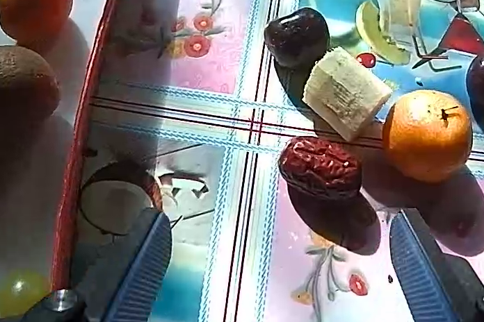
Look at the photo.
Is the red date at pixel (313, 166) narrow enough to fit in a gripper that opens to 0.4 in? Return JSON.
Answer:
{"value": false}
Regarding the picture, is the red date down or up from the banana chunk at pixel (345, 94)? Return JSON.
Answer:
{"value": "down"}
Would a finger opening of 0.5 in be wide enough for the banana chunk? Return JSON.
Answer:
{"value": false}
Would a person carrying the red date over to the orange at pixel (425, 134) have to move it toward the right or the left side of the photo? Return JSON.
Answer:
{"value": "right"}
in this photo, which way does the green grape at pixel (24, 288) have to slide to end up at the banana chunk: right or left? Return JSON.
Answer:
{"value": "right"}
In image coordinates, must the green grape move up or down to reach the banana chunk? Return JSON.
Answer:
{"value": "up"}
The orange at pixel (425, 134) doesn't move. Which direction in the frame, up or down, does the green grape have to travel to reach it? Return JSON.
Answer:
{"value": "up"}
